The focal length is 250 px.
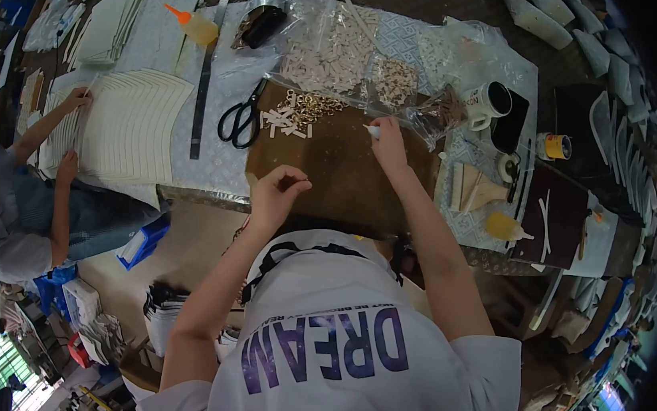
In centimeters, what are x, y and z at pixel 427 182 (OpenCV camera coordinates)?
(24.1, -5.6, 56.4)

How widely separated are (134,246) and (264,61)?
1337 mm

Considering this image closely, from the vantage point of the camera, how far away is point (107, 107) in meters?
0.483

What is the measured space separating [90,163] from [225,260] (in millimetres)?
685

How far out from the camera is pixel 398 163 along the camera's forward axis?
1.541 ft

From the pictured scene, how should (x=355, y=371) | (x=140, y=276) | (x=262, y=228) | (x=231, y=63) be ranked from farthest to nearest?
(x=140, y=276) → (x=231, y=63) → (x=262, y=228) → (x=355, y=371)

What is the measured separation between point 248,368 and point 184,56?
70.9 cm

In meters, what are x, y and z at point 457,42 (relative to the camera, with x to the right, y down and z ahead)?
(0.352, -0.430, 0.477)

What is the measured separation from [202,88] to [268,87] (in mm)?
175

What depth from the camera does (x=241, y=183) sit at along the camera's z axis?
1.835ft

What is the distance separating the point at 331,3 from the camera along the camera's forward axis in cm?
45.9

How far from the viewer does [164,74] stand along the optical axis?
492mm

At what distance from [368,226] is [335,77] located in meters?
0.359

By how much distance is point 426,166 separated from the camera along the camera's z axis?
0.556 meters

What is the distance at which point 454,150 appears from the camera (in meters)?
0.555

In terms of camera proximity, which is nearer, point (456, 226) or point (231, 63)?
point (231, 63)

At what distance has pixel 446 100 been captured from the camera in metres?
0.478

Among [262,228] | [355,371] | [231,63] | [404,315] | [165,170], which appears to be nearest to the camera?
[355,371]

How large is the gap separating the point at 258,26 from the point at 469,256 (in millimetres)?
794

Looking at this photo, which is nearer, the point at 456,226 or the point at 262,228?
the point at 262,228

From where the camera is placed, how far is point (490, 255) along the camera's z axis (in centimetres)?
61.3

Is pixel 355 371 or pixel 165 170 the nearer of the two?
pixel 355 371

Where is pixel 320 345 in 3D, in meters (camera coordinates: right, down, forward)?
(-0.005, 0.136, 0.211)
